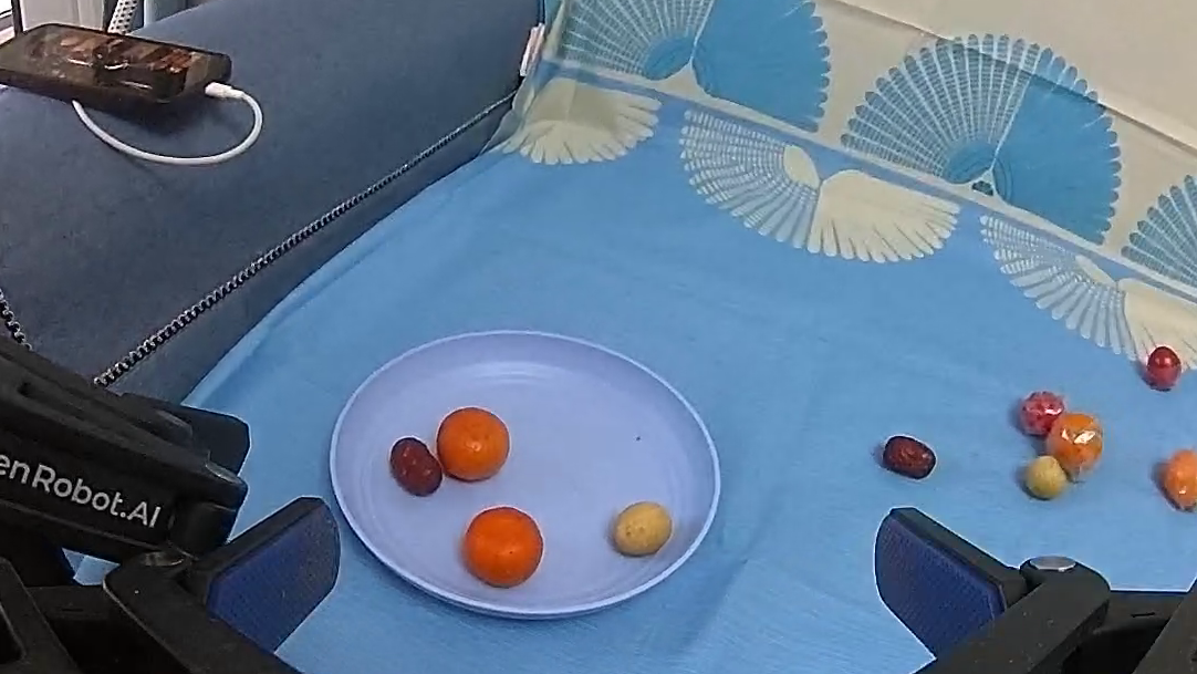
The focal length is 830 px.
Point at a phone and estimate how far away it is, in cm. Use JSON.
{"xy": [104, 62], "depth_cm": 40.5}
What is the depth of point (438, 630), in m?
0.345
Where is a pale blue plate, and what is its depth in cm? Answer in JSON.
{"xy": [570, 359], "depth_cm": 49.0}
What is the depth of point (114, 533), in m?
0.119
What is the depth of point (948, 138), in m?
0.717
